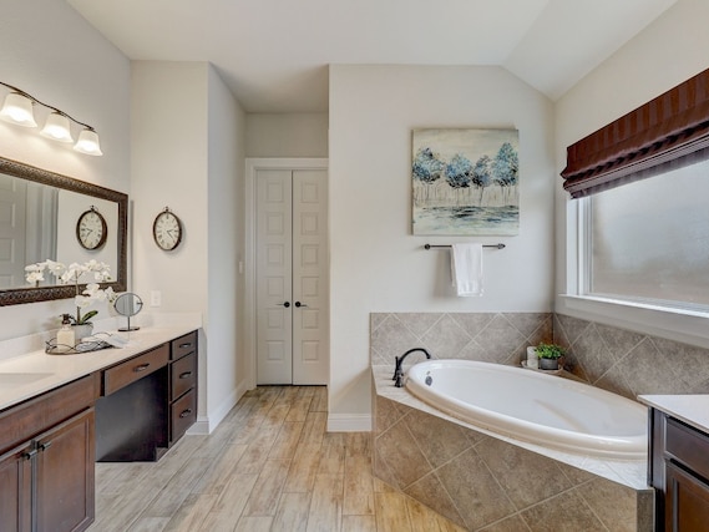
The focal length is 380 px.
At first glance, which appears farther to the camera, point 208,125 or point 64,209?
point 208,125

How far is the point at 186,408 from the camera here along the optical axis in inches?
103

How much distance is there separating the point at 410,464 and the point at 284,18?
9.14ft

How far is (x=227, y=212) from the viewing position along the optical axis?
331 centimetres

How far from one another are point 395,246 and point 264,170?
70.6 inches

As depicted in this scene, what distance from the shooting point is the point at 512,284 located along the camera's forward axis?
2937mm

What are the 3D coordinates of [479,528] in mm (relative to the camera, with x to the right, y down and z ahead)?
(584, 1231, 1762)

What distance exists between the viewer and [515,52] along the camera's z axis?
8.91 feet

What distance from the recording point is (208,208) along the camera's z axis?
2.89 meters

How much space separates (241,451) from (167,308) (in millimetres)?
1181

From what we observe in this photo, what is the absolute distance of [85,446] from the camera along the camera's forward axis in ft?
5.52

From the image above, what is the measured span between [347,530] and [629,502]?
3.96 feet

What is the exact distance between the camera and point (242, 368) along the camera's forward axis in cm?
371

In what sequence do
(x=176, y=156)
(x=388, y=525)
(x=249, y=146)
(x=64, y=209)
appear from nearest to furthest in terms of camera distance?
(x=388, y=525), (x=64, y=209), (x=176, y=156), (x=249, y=146)

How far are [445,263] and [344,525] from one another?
1.84m

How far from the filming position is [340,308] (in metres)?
2.94

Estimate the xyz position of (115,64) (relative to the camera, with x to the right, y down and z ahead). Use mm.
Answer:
(-1708, -1441, 2718)

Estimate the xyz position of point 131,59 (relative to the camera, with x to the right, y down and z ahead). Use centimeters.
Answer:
(-168, -156, 287)

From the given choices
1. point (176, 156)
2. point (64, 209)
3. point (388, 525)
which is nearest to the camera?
point (388, 525)

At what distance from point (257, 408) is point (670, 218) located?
3.28 m

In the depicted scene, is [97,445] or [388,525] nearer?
[388,525]

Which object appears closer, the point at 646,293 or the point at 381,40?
the point at 646,293

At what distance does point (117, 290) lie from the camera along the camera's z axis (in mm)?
2713
